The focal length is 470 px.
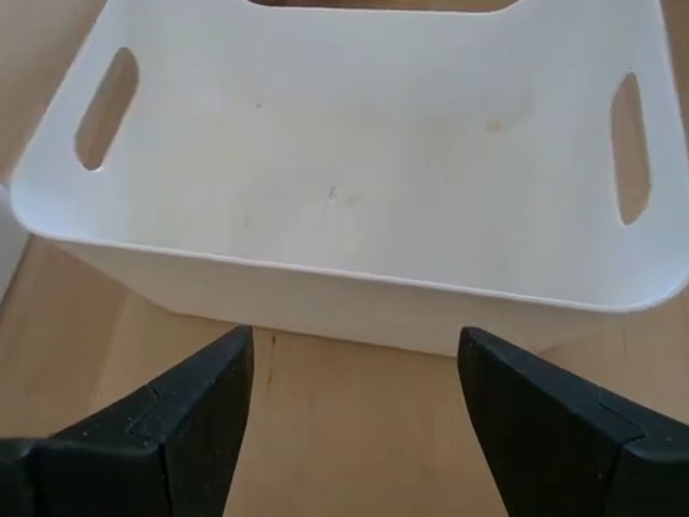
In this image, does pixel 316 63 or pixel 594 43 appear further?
pixel 316 63

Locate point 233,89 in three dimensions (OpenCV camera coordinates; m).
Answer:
(-0.059, -0.088, 0.240)

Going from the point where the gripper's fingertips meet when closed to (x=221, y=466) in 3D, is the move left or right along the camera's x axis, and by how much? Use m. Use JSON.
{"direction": "left", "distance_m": 0.024}

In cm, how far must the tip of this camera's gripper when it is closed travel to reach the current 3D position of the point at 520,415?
4.0

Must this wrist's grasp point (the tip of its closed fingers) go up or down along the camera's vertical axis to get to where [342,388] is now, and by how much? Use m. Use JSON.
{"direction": "down", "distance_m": 0.032}

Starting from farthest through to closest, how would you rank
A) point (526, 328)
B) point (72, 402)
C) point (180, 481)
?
1. point (72, 402)
2. point (526, 328)
3. point (180, 481)

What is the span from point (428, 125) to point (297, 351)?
13.0cm

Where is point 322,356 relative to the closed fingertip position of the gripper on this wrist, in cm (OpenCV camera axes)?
(-1.2, 2.1, 8.2)

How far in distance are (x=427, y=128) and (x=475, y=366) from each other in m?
0.16

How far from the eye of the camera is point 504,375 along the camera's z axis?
86mm

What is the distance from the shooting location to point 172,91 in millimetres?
215

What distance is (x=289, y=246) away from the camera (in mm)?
210

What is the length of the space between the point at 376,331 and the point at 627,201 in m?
0.14

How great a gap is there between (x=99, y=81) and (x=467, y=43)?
15.3 centimetres

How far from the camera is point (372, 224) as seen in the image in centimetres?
21.4

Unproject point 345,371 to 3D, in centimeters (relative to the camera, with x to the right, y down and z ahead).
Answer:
(0.0, 4.6, 18.9)

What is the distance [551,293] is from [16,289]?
9.48 inches

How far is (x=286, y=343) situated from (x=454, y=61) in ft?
0.48

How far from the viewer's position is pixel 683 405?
179mm

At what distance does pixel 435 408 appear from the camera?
0.18 m

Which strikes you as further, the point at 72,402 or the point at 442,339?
the point at 72,402

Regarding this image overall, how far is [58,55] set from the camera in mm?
282

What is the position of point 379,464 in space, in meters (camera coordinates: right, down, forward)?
(0.013, 0.077, 0.173)

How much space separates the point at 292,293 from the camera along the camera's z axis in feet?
0.46

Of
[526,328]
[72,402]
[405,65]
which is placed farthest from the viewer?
[405,65]

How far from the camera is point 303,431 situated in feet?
0.59

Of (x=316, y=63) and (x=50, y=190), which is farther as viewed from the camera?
(x=316, y=63)
